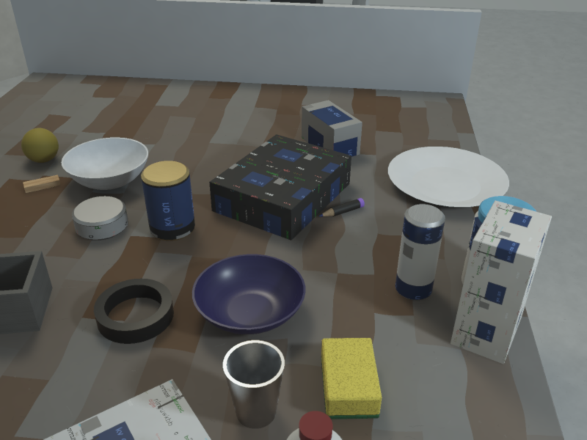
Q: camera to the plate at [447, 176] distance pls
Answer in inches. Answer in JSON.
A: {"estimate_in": 44.6}
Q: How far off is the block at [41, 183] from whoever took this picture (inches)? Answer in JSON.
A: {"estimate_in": 42.9}
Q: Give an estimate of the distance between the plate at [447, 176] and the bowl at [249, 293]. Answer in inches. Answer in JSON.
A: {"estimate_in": 19.1}
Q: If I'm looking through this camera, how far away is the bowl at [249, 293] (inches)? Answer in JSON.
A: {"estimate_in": 33.8}
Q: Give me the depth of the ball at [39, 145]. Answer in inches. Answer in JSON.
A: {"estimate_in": 44.6}
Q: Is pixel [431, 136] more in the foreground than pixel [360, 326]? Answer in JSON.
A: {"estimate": false}
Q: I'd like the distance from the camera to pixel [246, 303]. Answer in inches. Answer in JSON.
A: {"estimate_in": 33.2}
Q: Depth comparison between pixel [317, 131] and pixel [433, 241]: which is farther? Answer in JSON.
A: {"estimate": "pixel [317, 131]"}
